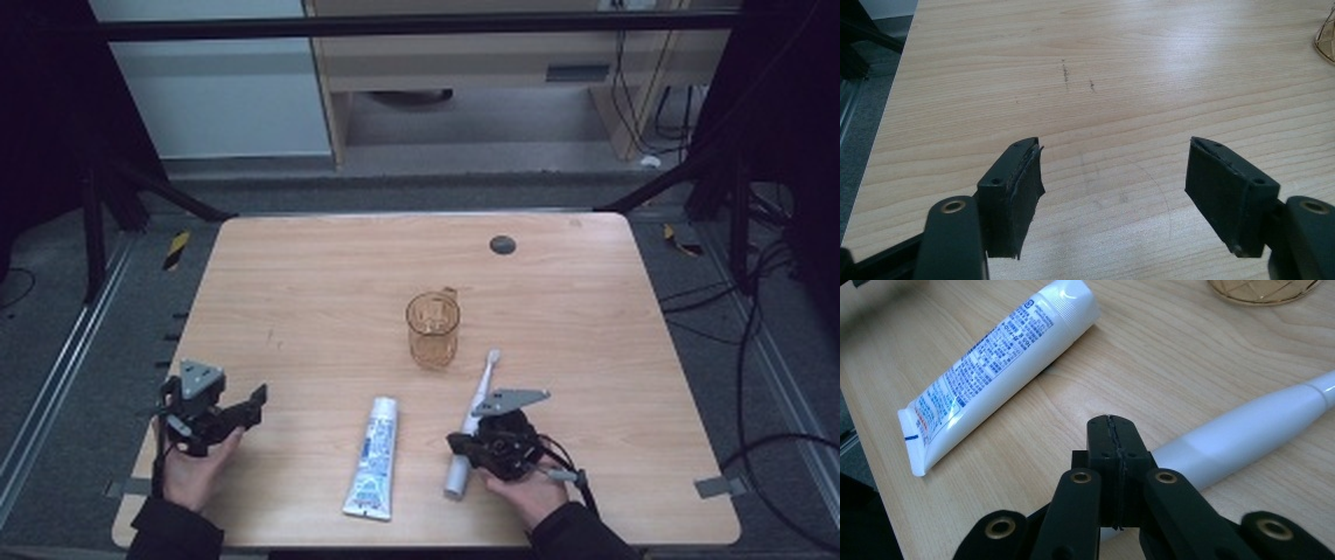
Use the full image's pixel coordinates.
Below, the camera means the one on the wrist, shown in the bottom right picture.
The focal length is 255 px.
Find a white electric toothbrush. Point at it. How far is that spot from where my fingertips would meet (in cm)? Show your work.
Where the fingertips would meet: pixel (1106, 434), depth ≈ 11.2 cm
White electric toothbrush: pixel (1262, 427), depth ≈ 11.4 cm
Forward = object depth − fingertip depth = 11.4 − 11.2 = 0.2 cm
Right of the fingertips ≈ 7.0 cm
Down from the fingertips ≈ -0.3 cm
Total distance = √(forward² + right² + down²) = √(0.2² + 7.0² + (-0.3)²) = 7.0 cm
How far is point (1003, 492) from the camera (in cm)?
14.3
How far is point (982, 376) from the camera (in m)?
0.15
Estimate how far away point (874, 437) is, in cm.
18.9
